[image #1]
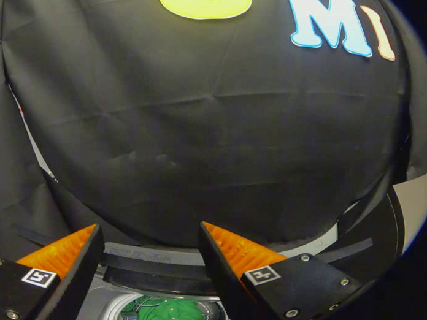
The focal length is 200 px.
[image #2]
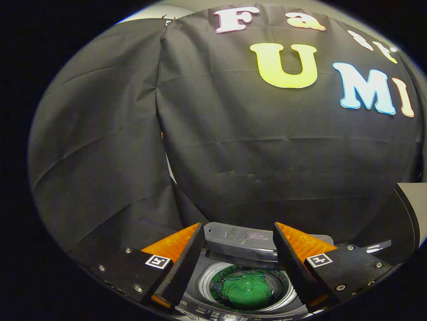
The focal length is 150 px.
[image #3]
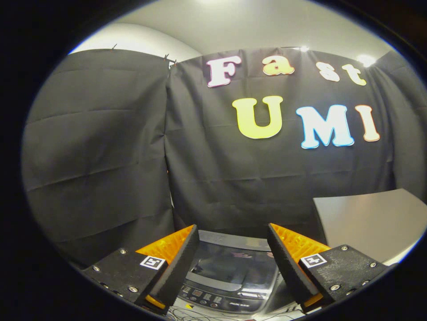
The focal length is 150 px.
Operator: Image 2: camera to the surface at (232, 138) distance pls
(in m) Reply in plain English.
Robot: The surface at (232, 138) sits about 0.66 metres away.
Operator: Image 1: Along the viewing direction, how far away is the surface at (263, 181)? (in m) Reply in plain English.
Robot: Estimated at 0.79 metres.
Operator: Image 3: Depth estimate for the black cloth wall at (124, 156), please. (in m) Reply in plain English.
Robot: I'd estimate 0.72 metres.
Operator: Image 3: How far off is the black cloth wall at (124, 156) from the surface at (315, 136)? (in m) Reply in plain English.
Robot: Around 1.13 metres, point to point.
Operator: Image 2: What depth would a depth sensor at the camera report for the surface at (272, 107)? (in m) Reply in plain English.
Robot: It's roughly 0.58 metres from the lens.
